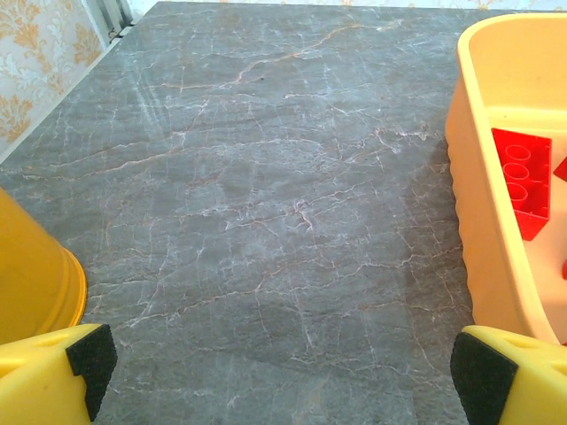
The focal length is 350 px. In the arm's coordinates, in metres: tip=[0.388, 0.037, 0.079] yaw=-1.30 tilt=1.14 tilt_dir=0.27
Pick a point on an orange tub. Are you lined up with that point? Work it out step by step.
Orange tub: pixel (510, 88)
Spot straight below the gripper: (287, 398)
Gap right in the image ≈ 0.153 m
Gap up in the image ≈ 0.181 m
Image right, in the arm's axes = (cos(yaw), sin(yaw)) = (cos(-1.30), sin(-1.30)) = (0.267, -0.964)
Image up, in the arm's axes = (-sin(yaw), cos(yaw)) = (0.964, 0.267)
Move = gap right * image right + gap up * image up = 0.153 * (0.267, -0.964) + 0.181 * (0.964, 0.267) = (0.215, -0.099) m
Target = tip + move = (0.388, 0.037) + (0.215, -0.099) = (0.603, -0.062) m
Length of the move = sqrt(0.215^2 + (-0.099)^2) = 0.237 m
Lined up (within 0.02 m)? 0.237 >= 0.02, so no
